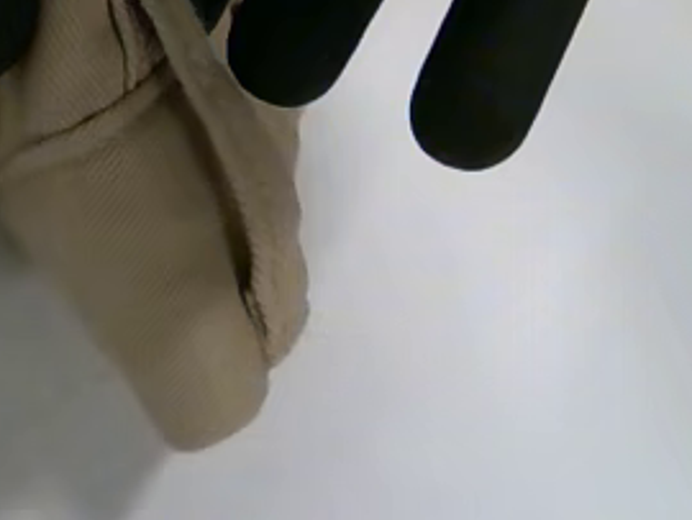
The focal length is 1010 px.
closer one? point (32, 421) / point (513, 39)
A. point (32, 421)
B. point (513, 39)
B
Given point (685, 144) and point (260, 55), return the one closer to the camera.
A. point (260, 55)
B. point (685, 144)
A
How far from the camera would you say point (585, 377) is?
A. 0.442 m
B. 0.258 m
B
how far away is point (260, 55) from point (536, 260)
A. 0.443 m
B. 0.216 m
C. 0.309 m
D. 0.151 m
D
